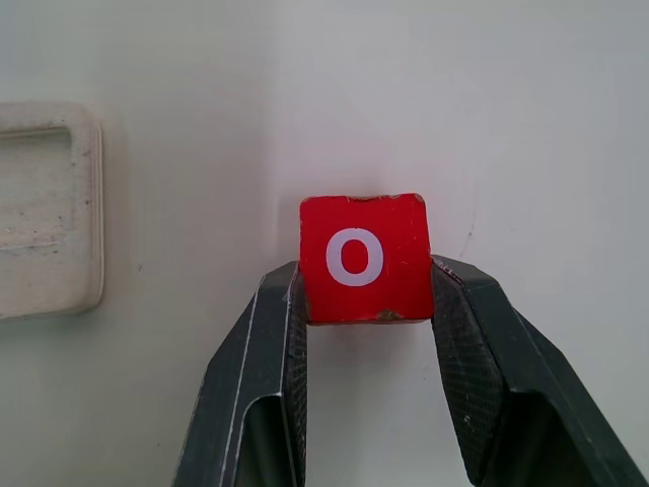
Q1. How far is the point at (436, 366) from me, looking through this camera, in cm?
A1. 10.1 centimeters or so.

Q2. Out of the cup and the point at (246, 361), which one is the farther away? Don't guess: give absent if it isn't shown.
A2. absent

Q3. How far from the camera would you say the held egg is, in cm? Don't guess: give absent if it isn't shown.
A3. absent

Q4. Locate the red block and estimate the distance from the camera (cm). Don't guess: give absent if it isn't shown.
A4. (364, 259), 9.6 centimeters

